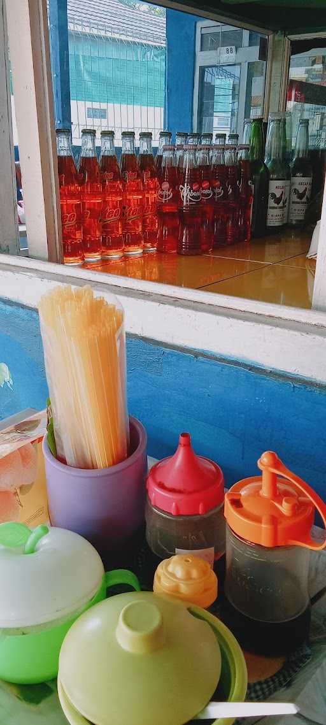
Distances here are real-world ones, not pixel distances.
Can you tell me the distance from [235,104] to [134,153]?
1.65m

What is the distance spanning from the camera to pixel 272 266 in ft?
4.17

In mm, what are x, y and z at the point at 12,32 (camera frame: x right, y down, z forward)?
(-280, -614, 1024)

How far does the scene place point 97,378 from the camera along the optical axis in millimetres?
588

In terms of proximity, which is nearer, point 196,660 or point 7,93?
point 196,660

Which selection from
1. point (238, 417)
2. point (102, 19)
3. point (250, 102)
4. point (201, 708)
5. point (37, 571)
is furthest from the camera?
point (102, 19)

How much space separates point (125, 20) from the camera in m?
3.38

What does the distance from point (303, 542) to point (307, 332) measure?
0.33 m

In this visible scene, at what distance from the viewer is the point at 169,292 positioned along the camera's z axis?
97 cm

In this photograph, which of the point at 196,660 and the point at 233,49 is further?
the point at 233,49

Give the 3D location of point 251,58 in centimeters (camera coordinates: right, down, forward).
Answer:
(39, -135, 244)

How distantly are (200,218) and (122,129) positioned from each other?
254cm

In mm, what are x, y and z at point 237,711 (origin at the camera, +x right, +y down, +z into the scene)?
(57, 264, 416)

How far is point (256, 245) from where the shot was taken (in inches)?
61.4

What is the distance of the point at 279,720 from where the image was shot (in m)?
0.47

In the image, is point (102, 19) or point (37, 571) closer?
point (37, 571)

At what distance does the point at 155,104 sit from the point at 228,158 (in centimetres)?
222

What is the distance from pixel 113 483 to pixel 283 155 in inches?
56.8

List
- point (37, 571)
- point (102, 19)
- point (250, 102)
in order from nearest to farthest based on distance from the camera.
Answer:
point (37, 571)
point (250, 102)
point (102, 19)

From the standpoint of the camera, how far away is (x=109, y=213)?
1.33 metres

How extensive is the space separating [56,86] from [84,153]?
2.06 m

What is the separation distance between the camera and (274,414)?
84cm

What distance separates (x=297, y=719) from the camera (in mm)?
467
